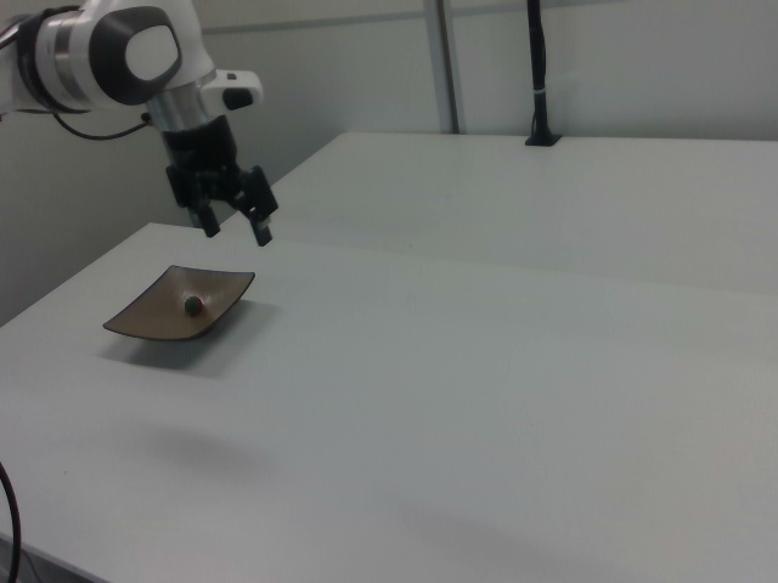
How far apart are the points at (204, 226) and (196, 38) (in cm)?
25.2
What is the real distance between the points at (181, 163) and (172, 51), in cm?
14.9
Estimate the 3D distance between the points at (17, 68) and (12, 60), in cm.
0.9
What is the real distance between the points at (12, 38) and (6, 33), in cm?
1.7
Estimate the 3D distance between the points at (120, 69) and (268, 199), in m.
0.239
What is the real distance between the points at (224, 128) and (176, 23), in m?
0.129
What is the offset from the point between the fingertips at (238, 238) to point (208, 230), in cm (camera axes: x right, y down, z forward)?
-4.2, -1.2, 1.2
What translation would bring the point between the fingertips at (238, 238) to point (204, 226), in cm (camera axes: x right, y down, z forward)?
-4.6, -1.6, 0.6
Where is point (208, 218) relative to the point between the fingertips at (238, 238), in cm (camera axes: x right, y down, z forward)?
-4.2, -2.8, 0.9
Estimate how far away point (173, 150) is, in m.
0.858
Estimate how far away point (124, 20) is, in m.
0.707
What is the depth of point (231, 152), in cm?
87.3
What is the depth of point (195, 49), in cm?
80.1
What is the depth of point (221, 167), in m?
0.872
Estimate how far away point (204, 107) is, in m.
0.820
